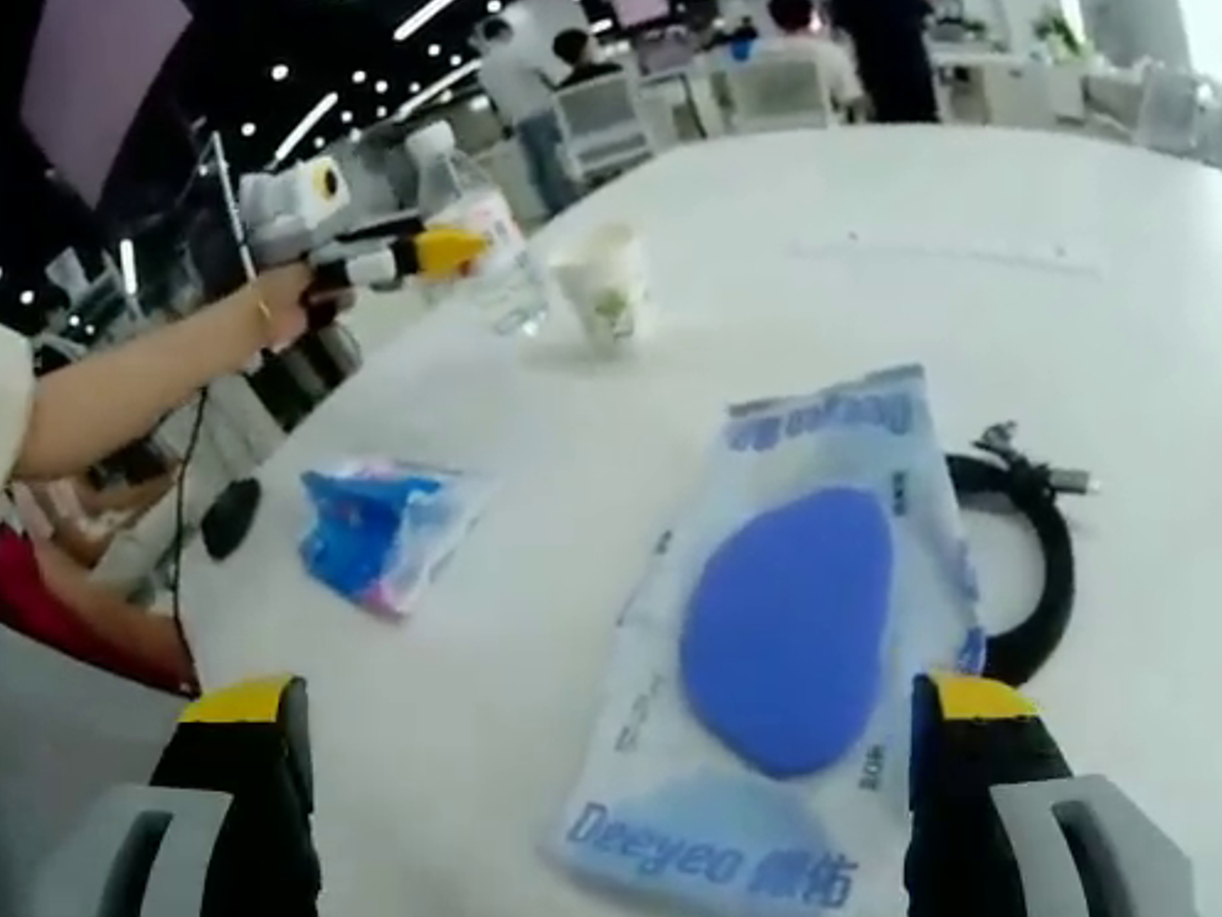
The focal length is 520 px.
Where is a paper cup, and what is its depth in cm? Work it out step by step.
Pixel: (607, 282)
Edges: (574, 308), (644, 266)
Apparent size = sqrt((644 - 574)**2 + (308 - 266)**2) = 82 px
Actual size ~ 5.7 cm
Distance = focal length * actual size / apparent size = 520 * 5.7 / 82 = 36.1 cm
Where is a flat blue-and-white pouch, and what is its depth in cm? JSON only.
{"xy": [792, 637], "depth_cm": 16.0}
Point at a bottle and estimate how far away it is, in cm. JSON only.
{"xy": [496, 260], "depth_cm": 33.9}
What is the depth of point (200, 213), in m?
0.54
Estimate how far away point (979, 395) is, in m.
0.22
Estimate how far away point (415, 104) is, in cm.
399.7
